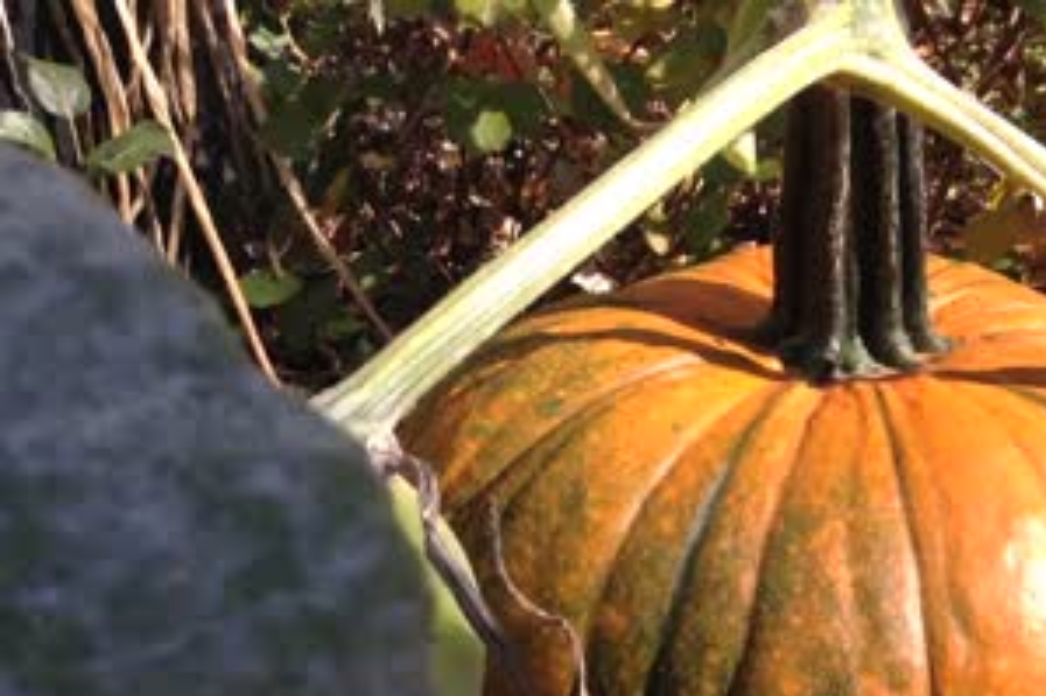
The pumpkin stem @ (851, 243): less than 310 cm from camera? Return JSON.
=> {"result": true}
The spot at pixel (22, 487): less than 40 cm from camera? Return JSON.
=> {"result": false}
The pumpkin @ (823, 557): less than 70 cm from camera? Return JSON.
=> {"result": false}
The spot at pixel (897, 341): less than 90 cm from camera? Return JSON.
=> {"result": false}
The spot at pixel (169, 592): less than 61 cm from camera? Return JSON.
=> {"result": false}
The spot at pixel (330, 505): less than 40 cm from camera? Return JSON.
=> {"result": false}
